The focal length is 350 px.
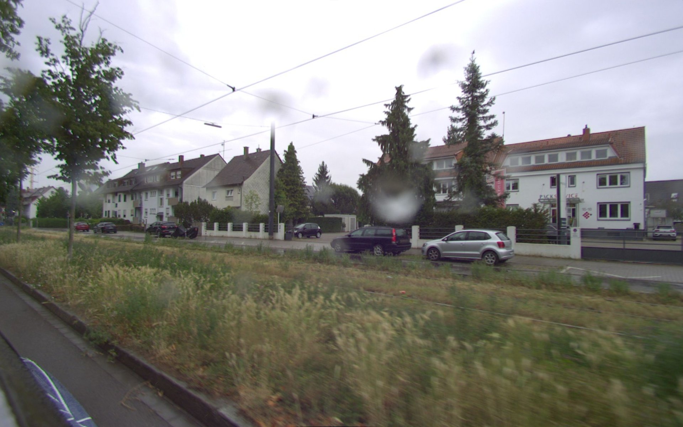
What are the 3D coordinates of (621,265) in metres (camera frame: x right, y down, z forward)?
(12.28, 2.24, 15.26)

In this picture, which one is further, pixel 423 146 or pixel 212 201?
pixel 212 201

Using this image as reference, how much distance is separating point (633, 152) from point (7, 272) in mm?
47266

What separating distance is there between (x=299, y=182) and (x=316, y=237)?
12.4 metres

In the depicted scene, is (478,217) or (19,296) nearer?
(19,296)

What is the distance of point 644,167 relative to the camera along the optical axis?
111 ft

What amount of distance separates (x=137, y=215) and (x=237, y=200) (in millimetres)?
29628

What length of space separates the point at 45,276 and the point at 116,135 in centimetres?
373

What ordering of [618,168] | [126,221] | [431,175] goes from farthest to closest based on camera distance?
[126,221] > [618,168] > [431,175]

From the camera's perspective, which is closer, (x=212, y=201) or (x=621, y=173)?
(x=621, y=173)

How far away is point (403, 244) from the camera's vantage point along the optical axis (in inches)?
704

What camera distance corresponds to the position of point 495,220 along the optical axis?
19432 millimetres

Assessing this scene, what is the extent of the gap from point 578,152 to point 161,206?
5783cm

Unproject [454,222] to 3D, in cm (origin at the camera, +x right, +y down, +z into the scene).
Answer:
(692, 58, 2085)

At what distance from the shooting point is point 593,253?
16.2 m

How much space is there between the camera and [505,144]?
813 inches

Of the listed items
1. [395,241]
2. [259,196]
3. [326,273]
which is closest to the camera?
[326,273]

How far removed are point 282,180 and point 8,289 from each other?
37063 mm

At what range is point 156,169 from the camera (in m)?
68.6

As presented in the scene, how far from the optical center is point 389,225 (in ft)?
77.5

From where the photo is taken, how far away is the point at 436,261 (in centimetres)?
1590

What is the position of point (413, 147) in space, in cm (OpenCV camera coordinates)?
(512, -412, 2337)

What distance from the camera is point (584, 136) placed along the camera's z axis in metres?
39.9
